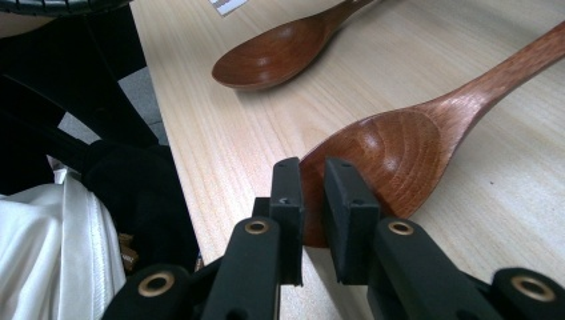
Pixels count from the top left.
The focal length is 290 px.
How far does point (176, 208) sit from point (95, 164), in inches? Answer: 3.8 inches
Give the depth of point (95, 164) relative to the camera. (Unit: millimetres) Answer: 273 millimetres
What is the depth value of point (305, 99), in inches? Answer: 5.7 inches
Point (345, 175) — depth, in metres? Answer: 0.079 metres
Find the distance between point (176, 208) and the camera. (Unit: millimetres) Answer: 252 millimetres
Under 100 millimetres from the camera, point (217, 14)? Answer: nope
